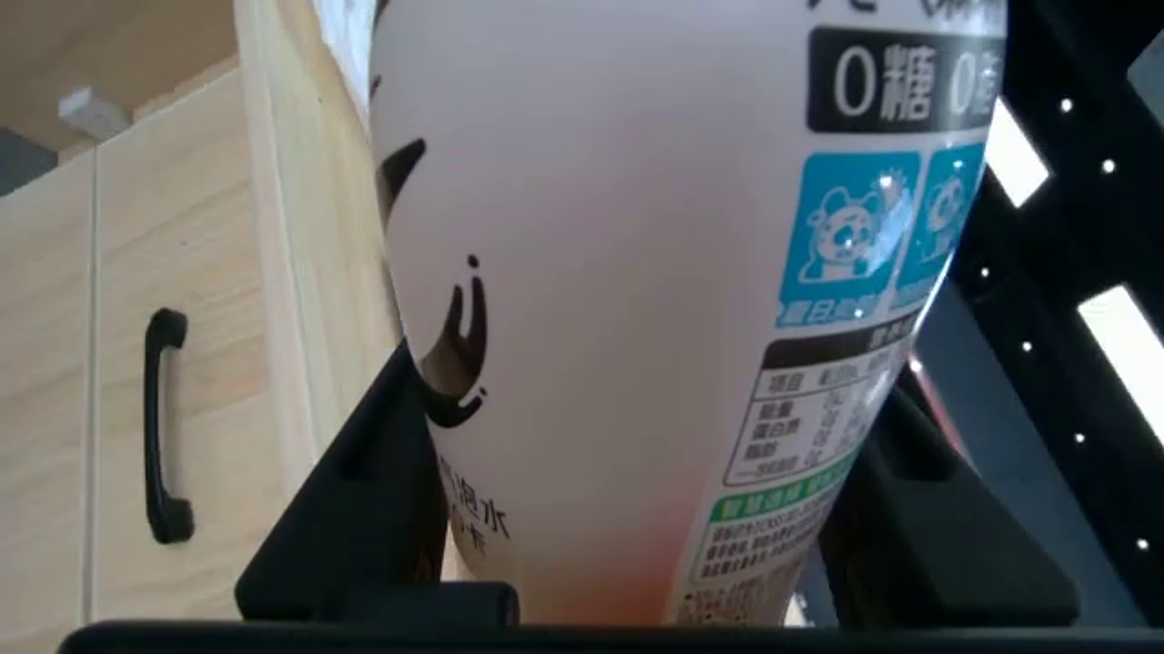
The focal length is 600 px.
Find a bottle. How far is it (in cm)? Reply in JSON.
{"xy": [619, 273], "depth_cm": 5.5}
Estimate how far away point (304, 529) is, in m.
0.073
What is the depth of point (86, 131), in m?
1.188
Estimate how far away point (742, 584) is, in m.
0.080
